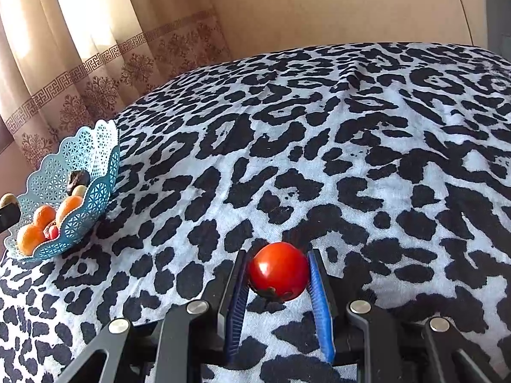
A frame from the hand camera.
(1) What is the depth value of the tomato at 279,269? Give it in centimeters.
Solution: 10.9
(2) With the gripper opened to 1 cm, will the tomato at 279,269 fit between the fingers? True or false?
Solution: False.
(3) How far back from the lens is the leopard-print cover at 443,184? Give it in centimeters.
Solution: 16.3
